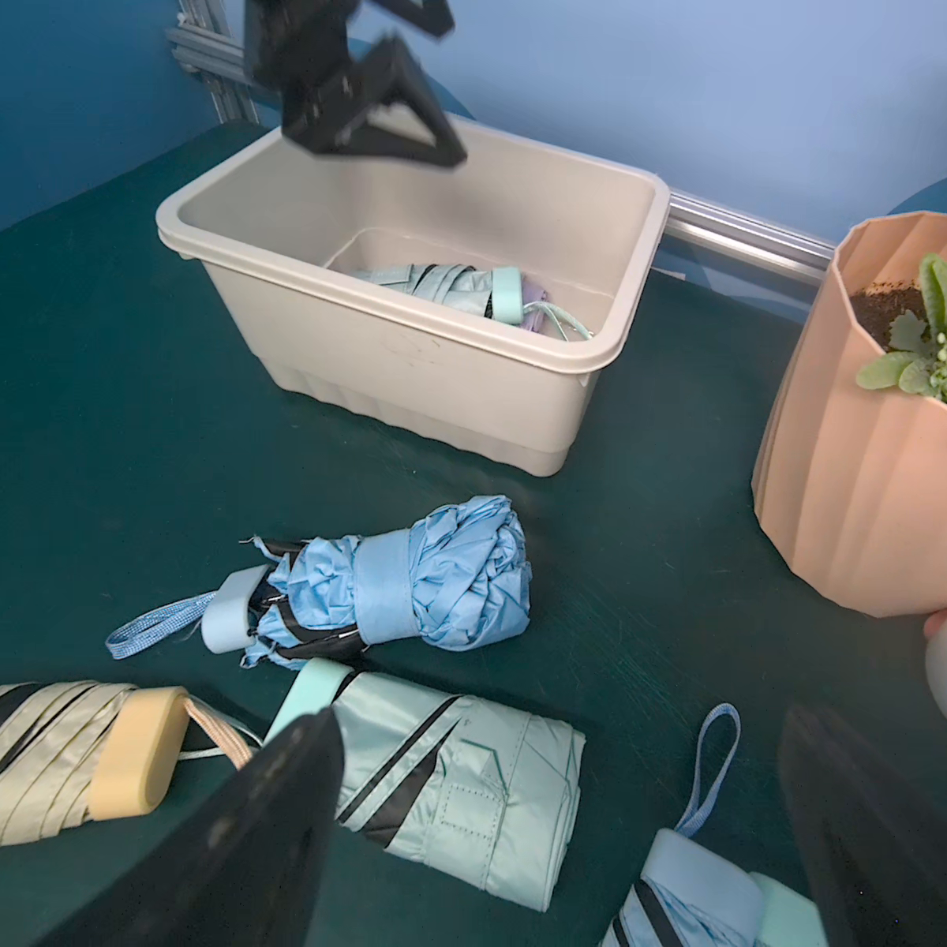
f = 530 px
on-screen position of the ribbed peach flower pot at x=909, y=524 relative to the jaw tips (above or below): above
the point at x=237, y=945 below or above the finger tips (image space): below
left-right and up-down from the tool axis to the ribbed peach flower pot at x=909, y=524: right 0.187 m and down 0.071 m
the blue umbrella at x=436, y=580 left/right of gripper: left
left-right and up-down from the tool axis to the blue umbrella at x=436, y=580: left 0.067 m and down 0.104 m
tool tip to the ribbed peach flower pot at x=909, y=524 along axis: 0.175 m
